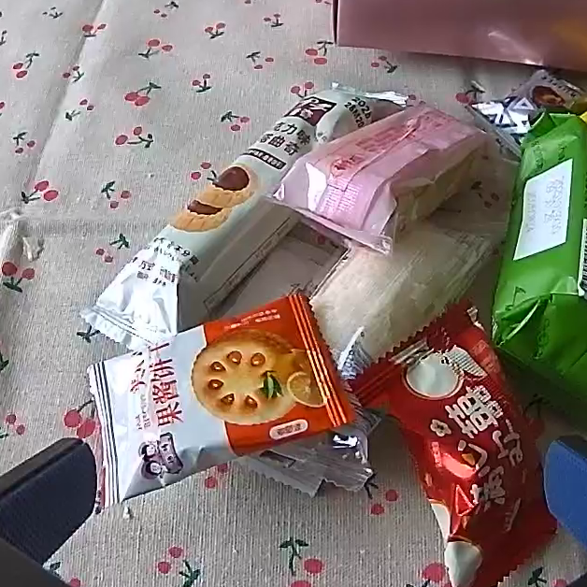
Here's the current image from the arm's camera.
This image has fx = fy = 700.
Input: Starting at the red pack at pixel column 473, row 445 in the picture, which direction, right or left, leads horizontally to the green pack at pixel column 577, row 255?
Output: Right.
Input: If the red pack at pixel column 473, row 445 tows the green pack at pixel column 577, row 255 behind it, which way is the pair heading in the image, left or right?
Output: Left.
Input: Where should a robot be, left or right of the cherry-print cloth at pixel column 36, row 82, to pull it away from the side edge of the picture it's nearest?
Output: Right.
